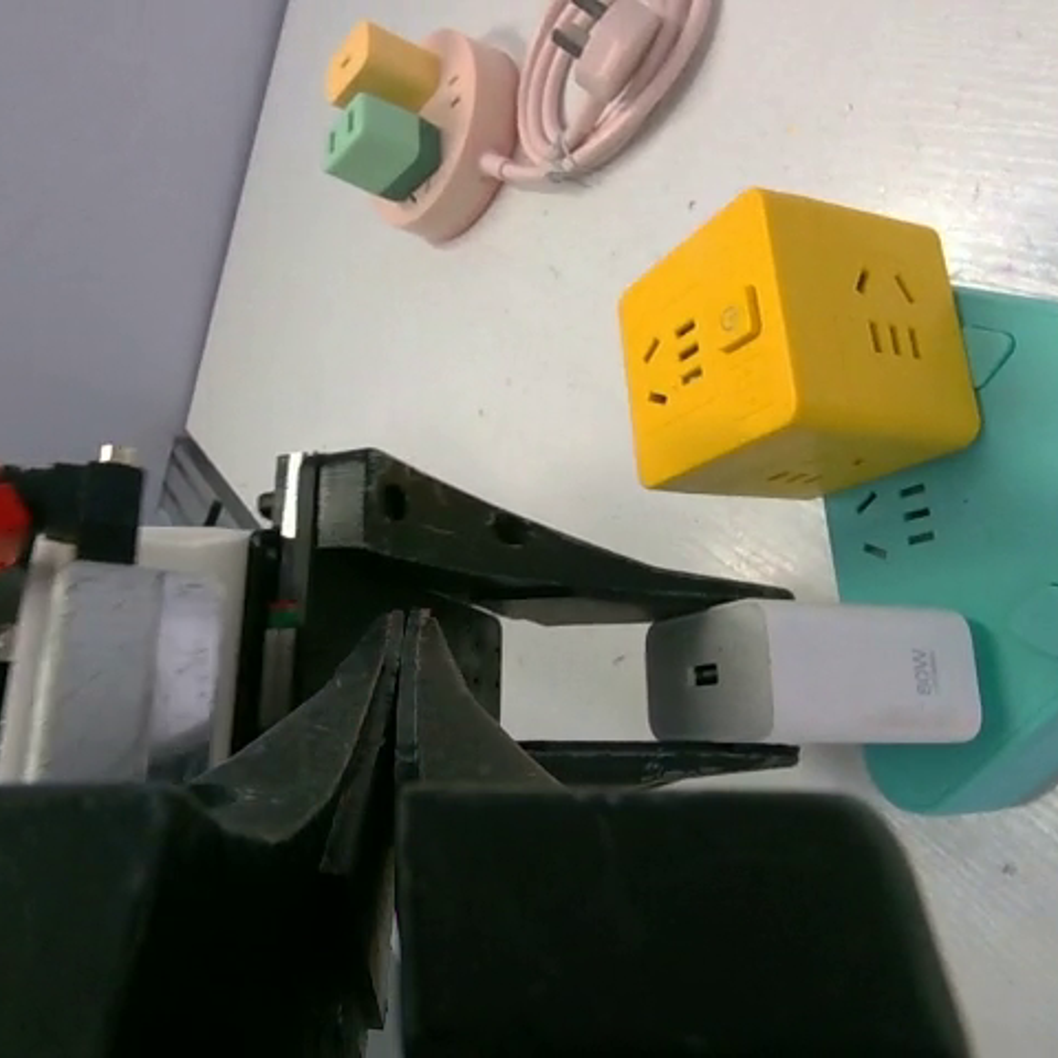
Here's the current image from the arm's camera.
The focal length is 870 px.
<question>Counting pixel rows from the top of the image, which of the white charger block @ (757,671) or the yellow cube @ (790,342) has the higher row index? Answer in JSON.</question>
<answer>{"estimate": "the white charger block"}</answer>
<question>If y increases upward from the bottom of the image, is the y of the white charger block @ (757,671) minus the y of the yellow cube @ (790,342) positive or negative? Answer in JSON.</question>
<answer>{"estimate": "negative"}</answer>
